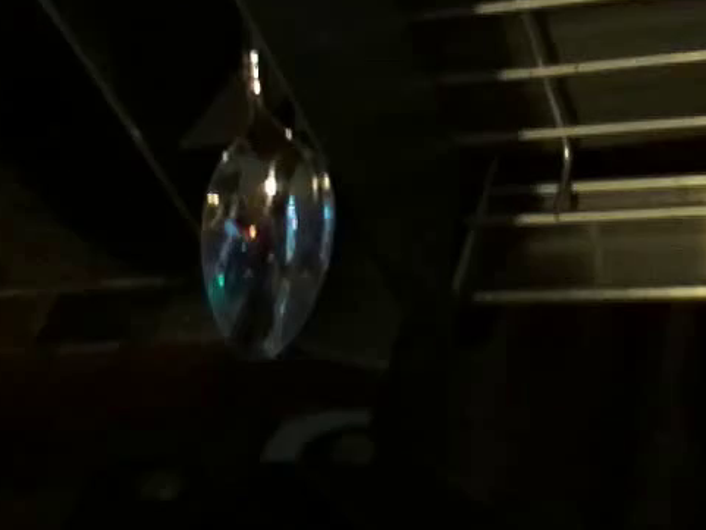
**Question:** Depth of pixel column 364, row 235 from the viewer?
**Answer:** 13.3 inches

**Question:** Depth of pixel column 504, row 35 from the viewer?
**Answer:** 15.3 inches

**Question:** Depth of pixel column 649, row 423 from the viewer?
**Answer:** 14.4 inches

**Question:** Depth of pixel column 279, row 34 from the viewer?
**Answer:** 11.6 inches

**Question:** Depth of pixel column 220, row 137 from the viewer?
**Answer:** 13.1 inches

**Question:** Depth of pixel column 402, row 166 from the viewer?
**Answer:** 14.6 inches

